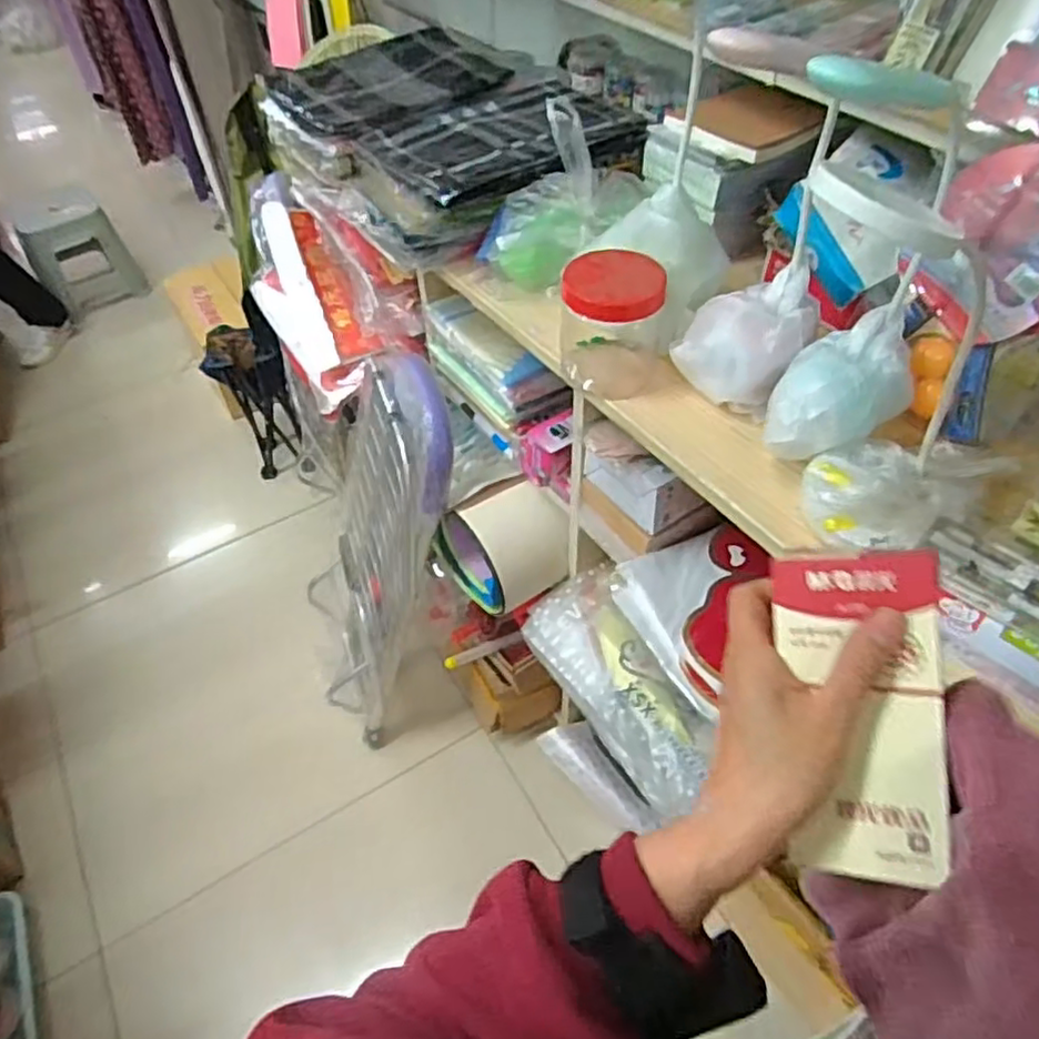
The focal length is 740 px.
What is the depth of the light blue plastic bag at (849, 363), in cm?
67.8
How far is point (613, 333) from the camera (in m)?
0.723
